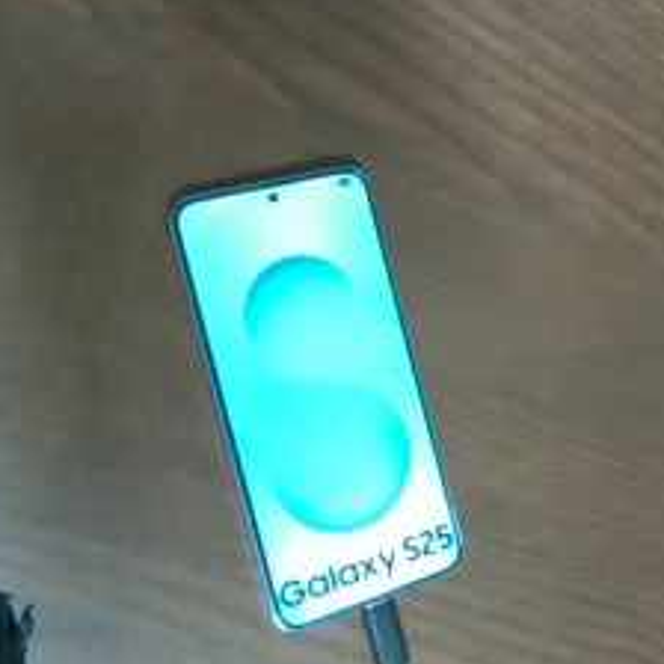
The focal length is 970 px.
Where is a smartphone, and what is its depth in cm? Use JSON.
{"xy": [280, 235], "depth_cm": 32.1}
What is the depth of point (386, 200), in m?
0.350
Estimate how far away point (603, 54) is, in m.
0.399
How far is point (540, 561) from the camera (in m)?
0.365
